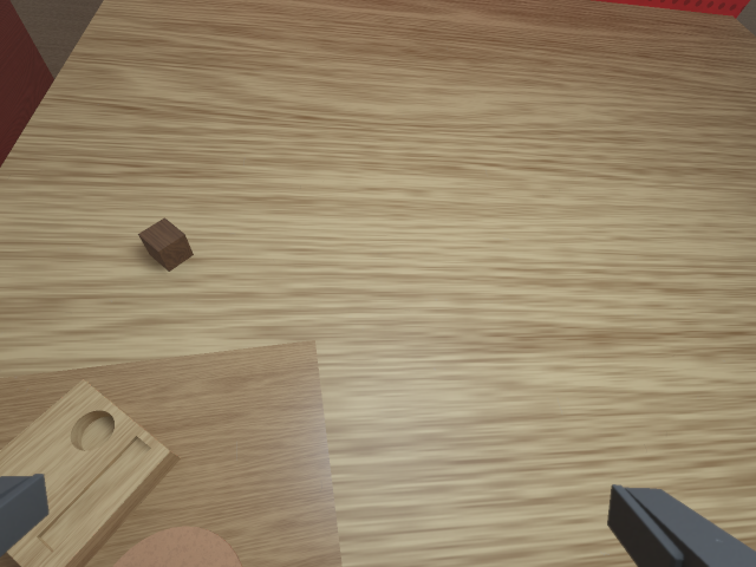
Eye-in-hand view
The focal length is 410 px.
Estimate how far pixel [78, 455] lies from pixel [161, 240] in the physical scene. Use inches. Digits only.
7.0
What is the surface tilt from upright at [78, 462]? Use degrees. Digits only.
90
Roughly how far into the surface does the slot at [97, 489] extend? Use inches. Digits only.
0.2
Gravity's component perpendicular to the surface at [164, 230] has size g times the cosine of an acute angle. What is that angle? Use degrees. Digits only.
0
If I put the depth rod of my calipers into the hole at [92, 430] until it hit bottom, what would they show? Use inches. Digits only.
0.6
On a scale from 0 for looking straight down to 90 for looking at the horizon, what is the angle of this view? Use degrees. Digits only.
34
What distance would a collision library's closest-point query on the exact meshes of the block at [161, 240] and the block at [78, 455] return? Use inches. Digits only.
4.6
